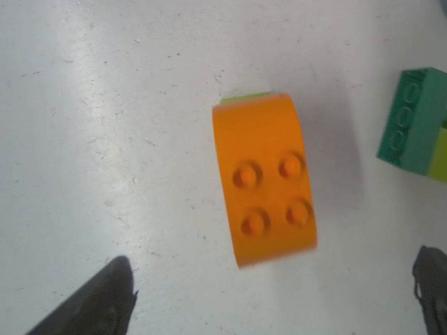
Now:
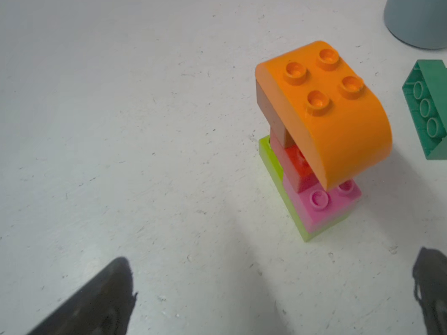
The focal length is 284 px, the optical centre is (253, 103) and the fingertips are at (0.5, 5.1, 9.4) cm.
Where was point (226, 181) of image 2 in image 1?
[180, 119]
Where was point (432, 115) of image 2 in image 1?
[404, 127]
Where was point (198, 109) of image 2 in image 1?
[165, 19]
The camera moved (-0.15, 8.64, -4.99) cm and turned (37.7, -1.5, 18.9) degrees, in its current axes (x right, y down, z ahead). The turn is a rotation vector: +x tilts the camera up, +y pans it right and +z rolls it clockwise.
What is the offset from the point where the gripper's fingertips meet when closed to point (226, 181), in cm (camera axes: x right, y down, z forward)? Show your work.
Match in image 1: (180, 119)
Lens distortion: small
With the camera's turn undone = (180, 119) rotated by (-37.7, 1.5, -18.9) degrees = (215, 379)
Parallax in y = 379 - 181 = 198 px
Pixels from centre = 379 - 103 = 276 px
Depth = (focal length * move down - pixels from centre * move ahead) / parallax = (284 * 8.64 - 276 * (-4.99)) / 198 = (2453.76 - (-1377.24)) / 198 = 3831 / 198 = 19.3 cm
Right of the camera ≈ -1.9 cm
Down from the camera ≈ 4.9 cm
Offset = (right, down, depth) - fingertips = (-1.9, 4.9, 19.3) - (0.5, 5.1, 9.4) = (-2.4, -0.2, 9.9) cm
If I closed now, would that point be between the fingertips? no
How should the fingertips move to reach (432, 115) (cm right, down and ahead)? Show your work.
Match in image 1: (404, 127)
Lens distortion: small
With the camera's turn undone = (404, 127) rotated by (-37.7, 1.5, -18.9) degrees = (491, 282)
Parallax in y = 282 - 115 = 167 px
Pixels from centre = 282 - 103 = 179 px
Depth = (focal length * move down - pixels from centre * move ahead) / parallax = (284 * 8.64 - 179 * (-4.99)) / 167 = (2453.76 - (-893.21)) / 167 = 3346.97 / 167 = 20.0 cm
Right of the camera ≈ 12.5 cm
Down from the camera ≈ 0.7 cm
Offset = (right, down, depth) - fingertips = (12.5, 0.7, 20.0) - (0.5, 5.1, 9.4) = (12.0, -4.4, 10.6) cm
If I closed now, would that point be between the fingertips? no
